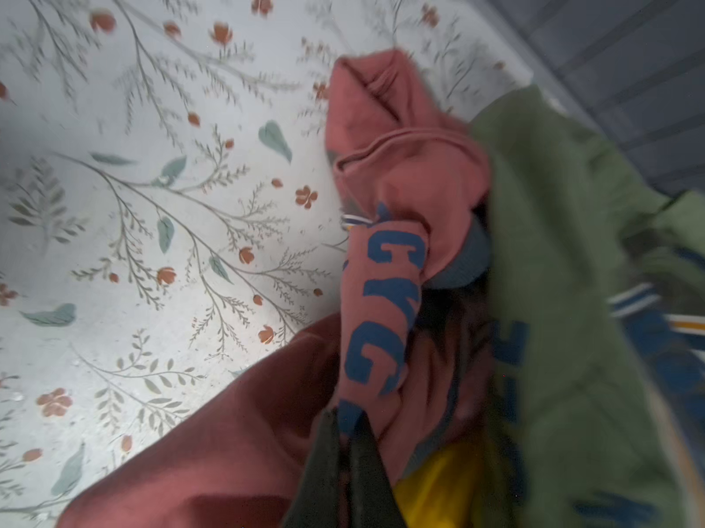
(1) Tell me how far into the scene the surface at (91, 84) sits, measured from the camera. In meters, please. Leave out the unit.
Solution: 0.190
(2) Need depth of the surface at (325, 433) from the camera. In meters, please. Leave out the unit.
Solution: 0.082
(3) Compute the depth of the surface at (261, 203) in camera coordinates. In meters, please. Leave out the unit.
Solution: 0.217
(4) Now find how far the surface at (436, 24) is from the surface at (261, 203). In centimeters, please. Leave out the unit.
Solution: 21.9
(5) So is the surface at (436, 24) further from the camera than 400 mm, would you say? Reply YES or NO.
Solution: NO.
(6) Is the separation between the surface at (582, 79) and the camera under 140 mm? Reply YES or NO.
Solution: NO.
